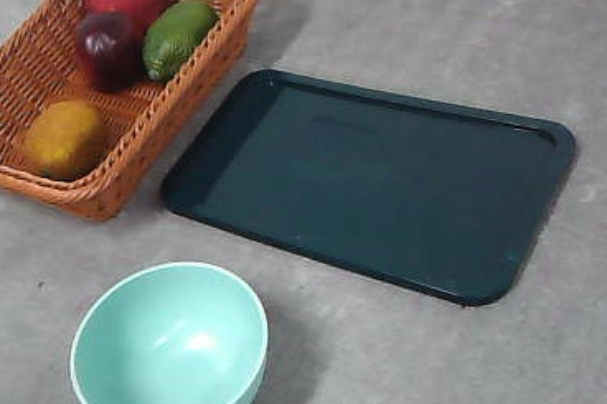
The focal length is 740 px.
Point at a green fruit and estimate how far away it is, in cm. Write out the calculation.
Position in the image: (175, 33)
Edges: (147, 68), (202, 1)
Span in pixels = √((202 − 147)² + (68 − 1)²) = 87 px
Real span ≈ 7.3 cm
Distance from the camera = focal length × real span / span in pixels = 740 × 7.3 / 87 = 62.1 cm
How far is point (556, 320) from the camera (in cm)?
44.4
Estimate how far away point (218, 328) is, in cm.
47.5
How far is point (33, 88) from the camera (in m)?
0.666
